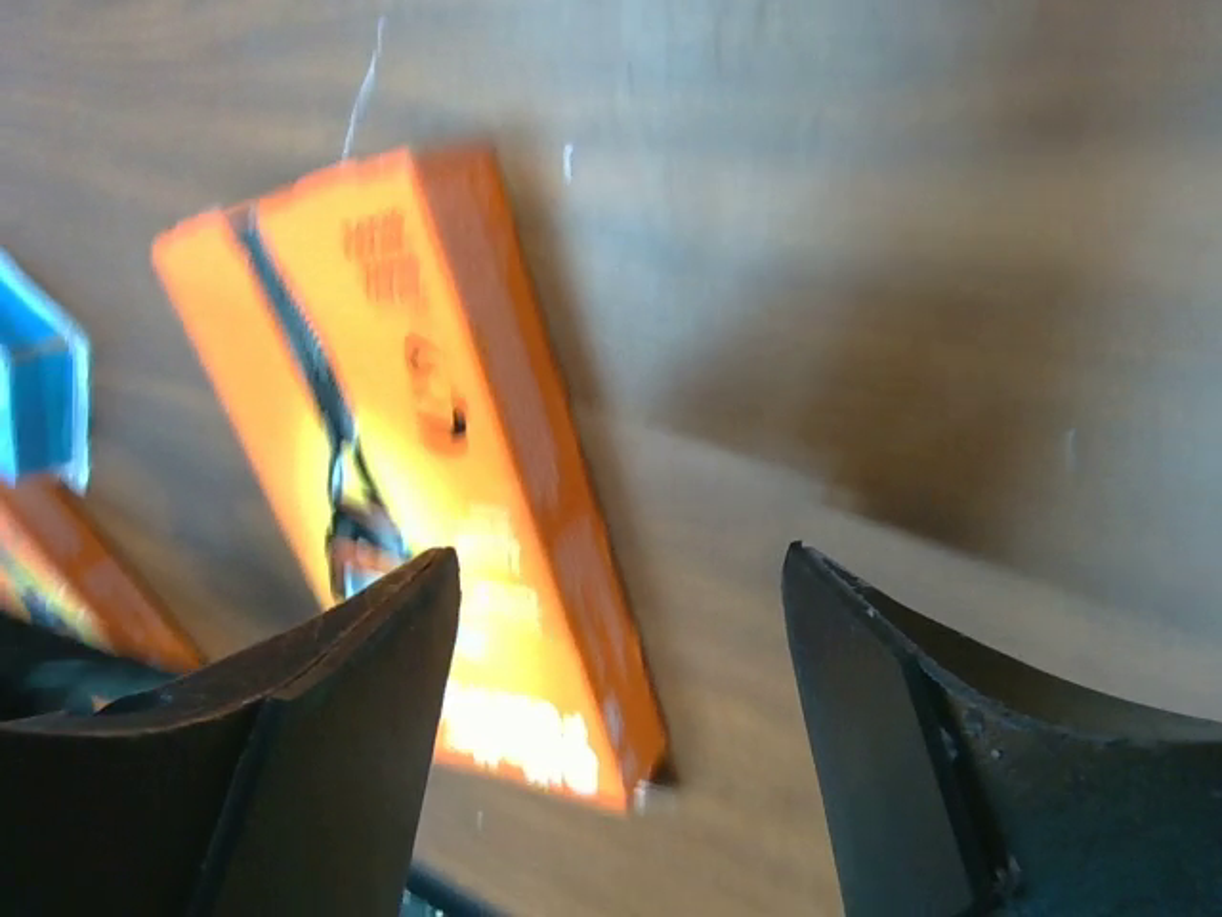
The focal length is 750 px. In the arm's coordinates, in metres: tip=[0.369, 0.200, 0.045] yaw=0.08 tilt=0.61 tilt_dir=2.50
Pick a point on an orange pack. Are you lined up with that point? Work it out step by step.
Orange pack: pixel (358, 310)
Spot straight below the gripper: (693, 480)
Offset right in the picture ~ -0.073 m
Offset up in the picture ~ 0.037 m
Picture right, in the arm's axes = (cos(yaw), sin(yaw)) = (cos(0.08), sin(0.08)) = (0.997, 0.080)
Picture up, in the arm's axes = (-sin(yaw), cos(yaw)) = (-0.080, 0.997)
Move = offset right * picture right + offset up * picture up = -0.073 * (0.997, 0.080) + 0.037 * (-0.080, 0.997) = (-0.076, 0.031) m
New position = tip + move = (0.369, 0.200) + (-0.076, 0.031) = (0.293, 0.231) m
Distance to move = sqrt((-0.076)**2 + 0.031**2) = 0.082 m
Lined up (within 0.02 m)? 0.082 >= 0.02, so no
